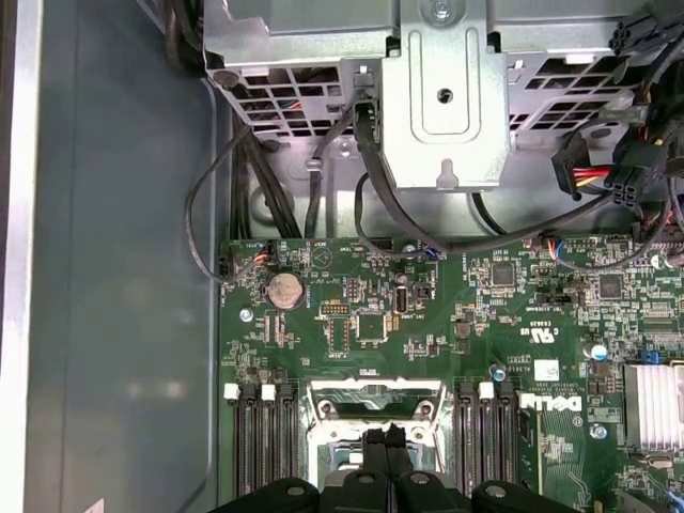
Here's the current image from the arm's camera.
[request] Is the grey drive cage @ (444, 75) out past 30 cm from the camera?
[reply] no
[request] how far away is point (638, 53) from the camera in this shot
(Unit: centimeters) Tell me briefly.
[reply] Approximately 16.3 cm.
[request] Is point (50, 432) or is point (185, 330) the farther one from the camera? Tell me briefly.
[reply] Point (185, 330), by depth.
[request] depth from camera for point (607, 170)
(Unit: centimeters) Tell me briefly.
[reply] The camera is 18.9 cm from point (607, 170).
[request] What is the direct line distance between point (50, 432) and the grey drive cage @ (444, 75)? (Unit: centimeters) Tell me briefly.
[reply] Approximately 17.7 cm.
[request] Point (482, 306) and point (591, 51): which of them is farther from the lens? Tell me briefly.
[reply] I think point (482, 306).
